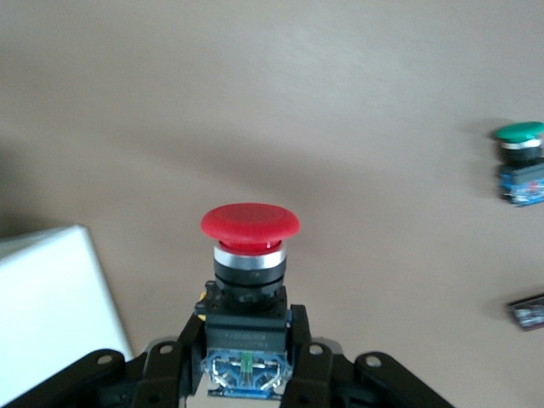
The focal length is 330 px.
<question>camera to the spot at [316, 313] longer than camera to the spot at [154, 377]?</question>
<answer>Yes.</answer>
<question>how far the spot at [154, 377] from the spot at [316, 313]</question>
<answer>13.2 in.</answer>
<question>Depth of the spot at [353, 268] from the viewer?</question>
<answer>15.4 in.</answer>
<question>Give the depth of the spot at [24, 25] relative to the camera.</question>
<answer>13.7 in.</answer>
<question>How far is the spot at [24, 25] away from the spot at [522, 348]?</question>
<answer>26.8 in.</answer>
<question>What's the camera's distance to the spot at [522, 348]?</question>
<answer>15.7 in.</answer>
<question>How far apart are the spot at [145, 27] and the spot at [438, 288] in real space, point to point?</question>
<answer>17.2 in.</answer>
